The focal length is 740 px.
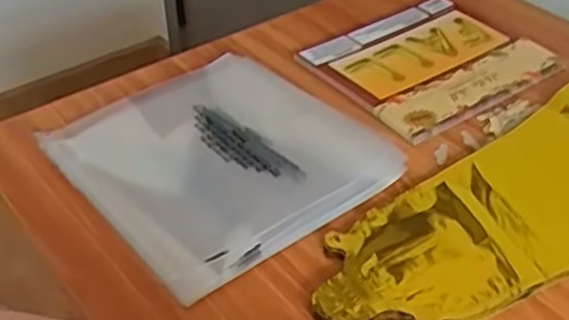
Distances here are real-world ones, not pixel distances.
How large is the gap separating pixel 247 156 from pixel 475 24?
0.296m

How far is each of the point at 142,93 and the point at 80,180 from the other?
117 mm

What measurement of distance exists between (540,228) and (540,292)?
2.39 inches

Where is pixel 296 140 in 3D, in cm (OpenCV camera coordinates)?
(1.0, -1.6, 58.5)

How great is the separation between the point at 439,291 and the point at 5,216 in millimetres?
1538

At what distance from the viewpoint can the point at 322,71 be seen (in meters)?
0.676

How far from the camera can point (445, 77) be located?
664mm

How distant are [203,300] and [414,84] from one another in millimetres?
291

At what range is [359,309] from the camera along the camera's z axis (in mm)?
467

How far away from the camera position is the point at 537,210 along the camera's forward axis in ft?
1.755

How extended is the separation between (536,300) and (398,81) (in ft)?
0.828

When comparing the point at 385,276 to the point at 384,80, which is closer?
the point at 385,276

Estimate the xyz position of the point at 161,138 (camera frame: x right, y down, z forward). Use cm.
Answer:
(-9.7, -1.7, 59.1)

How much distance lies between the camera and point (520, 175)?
563 millimetres

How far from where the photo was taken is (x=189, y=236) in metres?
0.511

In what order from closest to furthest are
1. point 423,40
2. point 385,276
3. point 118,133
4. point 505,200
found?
1. point 385,276
2. point 505,200
3. point 118,133
4. point 423,40

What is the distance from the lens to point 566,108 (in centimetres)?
62.2

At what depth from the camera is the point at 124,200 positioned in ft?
1.825

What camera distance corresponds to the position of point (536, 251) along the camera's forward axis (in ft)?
1.660

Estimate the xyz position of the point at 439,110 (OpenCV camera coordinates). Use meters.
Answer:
(0.130, -0.041, 0.627)

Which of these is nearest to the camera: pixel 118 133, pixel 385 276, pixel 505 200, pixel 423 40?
pixel 385 276
